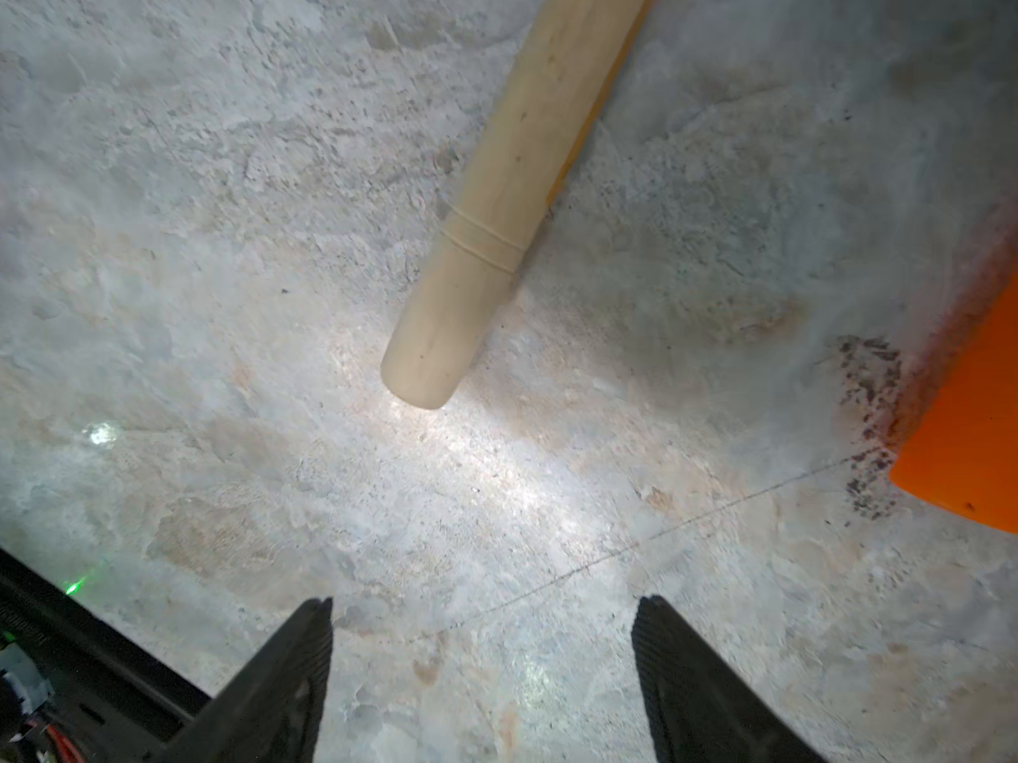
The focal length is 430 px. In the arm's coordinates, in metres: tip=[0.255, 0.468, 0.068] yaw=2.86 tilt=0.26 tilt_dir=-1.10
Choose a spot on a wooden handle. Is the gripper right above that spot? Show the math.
Wooden handle: pixel (480, 217)
Spot straight below the gripper: (507, 483)
Offset right in the picture ≈ -0.006 m
Offset up in the picture ≈ 0.082 m
Picture right, in the arm's axes = (cos(yaw), sin(yaw)) = (cos(2.86), sin(2.86)) = (-0.961, 0.278)
Picture up, in the arm's axes = (-sin(yaw), cos(yaw)) = (-0.278, -0.961)
Move = offset right × picture right + offset up × picture up = -0.006 × (-0.961, 0.278) + 0.082 × (-0.278, -0.961) = (-0.017, -0.080) m
New position = tip + move = (0.255, 0.468) + (-0.017, -0.080) = (0.238, 0.388) m
Distance to move = √((-0.017)² + (-0.080)²) = 0.082 m
Lined up (within 0.02 m)? 0.082 ≥ 0.02, so no
